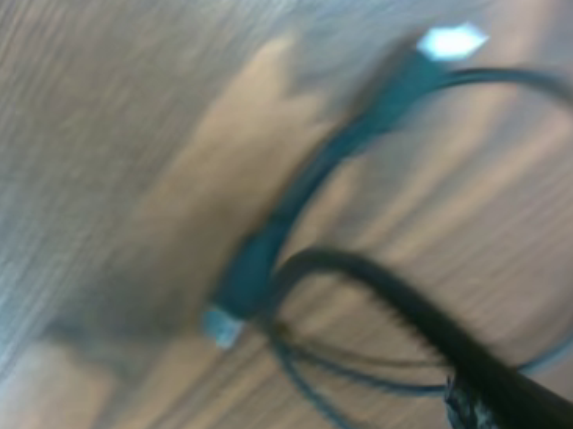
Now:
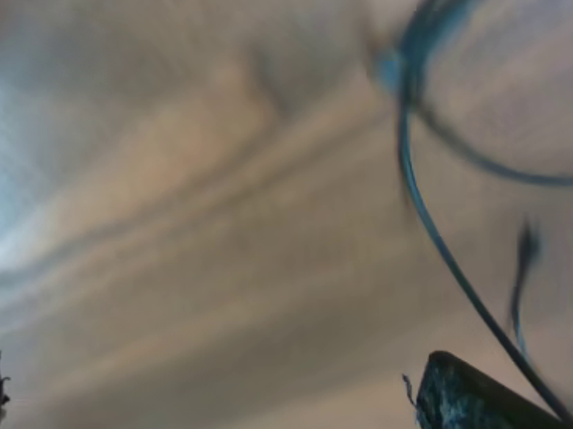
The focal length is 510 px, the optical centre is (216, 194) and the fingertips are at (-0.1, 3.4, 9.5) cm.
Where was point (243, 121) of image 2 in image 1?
[88, 395]
